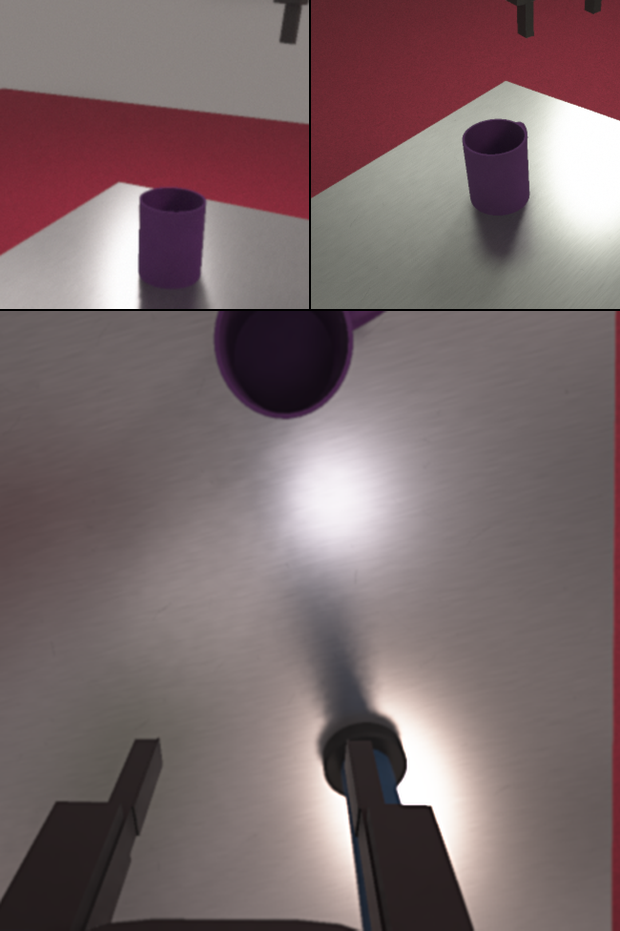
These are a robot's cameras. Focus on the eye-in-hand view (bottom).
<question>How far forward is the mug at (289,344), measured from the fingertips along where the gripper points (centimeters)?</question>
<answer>29.6 centimeters forward.</answer>
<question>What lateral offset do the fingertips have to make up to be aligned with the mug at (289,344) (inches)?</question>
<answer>I'd say 0.5 inches right.</answer>
